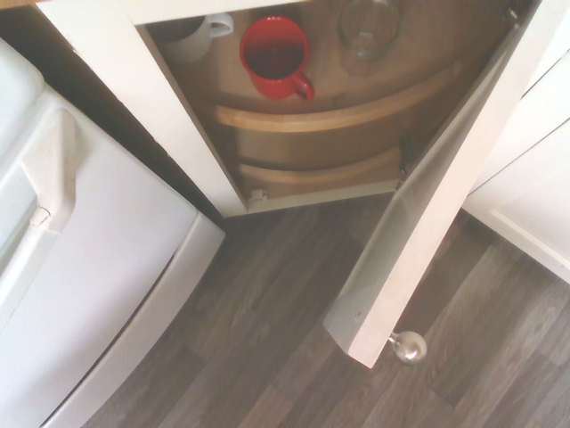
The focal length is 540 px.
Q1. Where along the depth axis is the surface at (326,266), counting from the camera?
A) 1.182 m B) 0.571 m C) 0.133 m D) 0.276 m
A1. A)

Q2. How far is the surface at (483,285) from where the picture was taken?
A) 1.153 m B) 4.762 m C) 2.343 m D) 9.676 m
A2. A)

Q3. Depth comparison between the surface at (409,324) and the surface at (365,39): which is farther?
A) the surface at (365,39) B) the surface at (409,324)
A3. B)

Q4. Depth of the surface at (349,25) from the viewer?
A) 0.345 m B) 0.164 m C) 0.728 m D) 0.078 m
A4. C)

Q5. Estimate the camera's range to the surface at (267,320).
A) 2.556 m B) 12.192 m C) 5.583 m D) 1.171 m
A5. D)

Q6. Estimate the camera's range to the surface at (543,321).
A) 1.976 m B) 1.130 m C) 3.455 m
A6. B)

